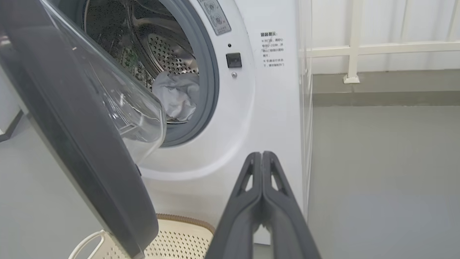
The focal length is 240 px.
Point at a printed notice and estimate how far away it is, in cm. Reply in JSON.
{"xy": [272, 46], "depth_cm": 30.6}
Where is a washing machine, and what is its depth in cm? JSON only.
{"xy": [189, 8], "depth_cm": 32.1}
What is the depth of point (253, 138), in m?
0.389
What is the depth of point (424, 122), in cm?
90.4
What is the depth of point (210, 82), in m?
0.373
